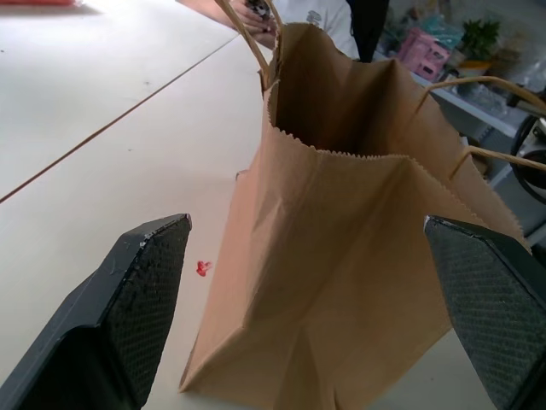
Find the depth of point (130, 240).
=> roughly 7.4 centimetres
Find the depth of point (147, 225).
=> roughly 8.5 centimetres
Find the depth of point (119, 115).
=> roughly 32.8 centimetres
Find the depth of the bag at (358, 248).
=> roughly 12.9 centimetres
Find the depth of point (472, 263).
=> roughly 7.9 centimetres
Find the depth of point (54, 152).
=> roughly 26.3 centimetres
